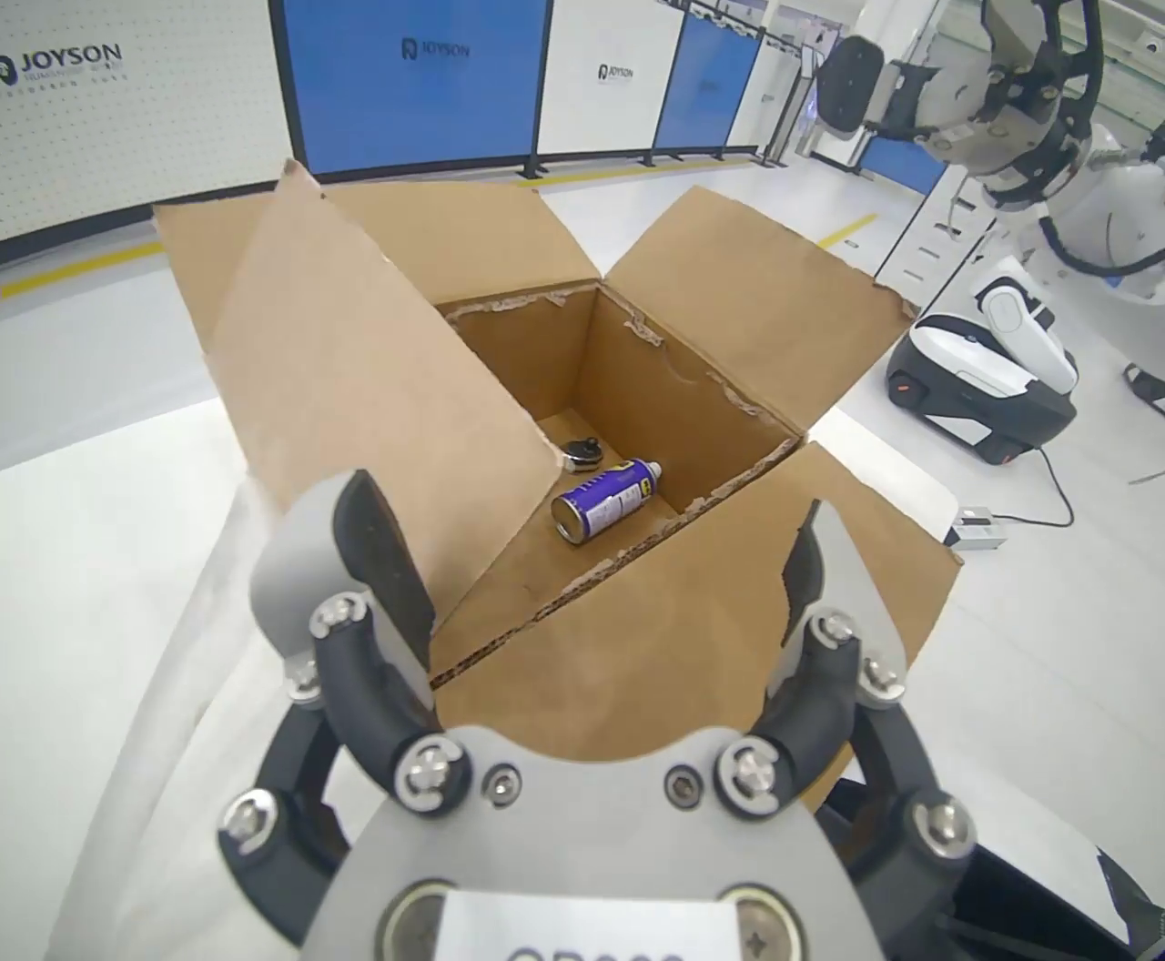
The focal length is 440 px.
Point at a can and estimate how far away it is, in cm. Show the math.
Position in the image: (607, 499)
Endpoints: (595, 476), (622, 519)
Size in the image = √((622 − 595)² + (519 − 476)²) = 51 px
Actual size ≈ 4.5 cm
Depth = focal length × actual size ÷ size in the image = 440 × 4.5 ÷ 51 = 38.8 cm
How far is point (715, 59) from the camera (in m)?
3.254
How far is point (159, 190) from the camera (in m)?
1.532
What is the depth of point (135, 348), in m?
1.208
